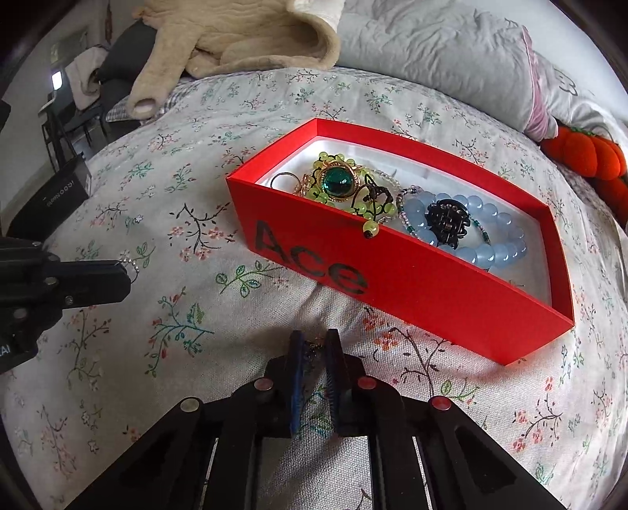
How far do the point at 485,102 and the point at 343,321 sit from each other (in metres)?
0.668

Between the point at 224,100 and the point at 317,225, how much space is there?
47.6 centimetres

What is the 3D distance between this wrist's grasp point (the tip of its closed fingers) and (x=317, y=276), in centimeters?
3.7

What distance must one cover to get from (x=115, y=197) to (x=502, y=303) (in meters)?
0.320

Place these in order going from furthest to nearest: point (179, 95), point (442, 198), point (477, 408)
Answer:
point (179, 95) → point (442, 198) → point (477, 408)

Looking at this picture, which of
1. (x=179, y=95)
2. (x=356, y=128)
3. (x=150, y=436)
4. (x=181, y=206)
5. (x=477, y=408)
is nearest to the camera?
(x=150, y=436)

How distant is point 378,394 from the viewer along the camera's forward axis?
0.230ft

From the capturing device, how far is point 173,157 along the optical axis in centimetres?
21.4

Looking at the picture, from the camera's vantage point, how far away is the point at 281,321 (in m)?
0.125

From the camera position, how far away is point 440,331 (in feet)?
0.363

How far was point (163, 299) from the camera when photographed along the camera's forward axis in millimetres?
127

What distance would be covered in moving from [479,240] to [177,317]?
17.1 centimetres

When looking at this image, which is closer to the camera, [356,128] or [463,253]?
[463,253]

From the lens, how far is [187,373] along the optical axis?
10.4 centimetres

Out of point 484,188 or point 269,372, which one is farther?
point 484,188

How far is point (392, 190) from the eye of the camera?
0.128 metres

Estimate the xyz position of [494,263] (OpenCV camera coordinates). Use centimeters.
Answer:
(8.6, -0.6, 9.3)

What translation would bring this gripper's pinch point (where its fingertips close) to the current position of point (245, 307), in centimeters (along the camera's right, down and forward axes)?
(-3.9, -2.0, -0.2)

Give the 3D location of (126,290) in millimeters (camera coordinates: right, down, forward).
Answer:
(-102, 7, 102)

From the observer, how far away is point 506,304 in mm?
73

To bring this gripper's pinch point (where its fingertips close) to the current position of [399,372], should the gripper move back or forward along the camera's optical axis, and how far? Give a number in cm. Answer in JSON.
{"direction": "back", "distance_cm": 2.8}

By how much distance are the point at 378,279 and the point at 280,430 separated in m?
0.075

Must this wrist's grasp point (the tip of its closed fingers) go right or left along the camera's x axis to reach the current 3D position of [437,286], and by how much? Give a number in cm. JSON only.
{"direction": "right", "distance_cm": 4.9}

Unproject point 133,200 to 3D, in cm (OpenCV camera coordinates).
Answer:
(-17.2, -7.2, 17.4)

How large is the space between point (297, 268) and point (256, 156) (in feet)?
0.222

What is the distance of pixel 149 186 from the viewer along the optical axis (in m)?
0.188
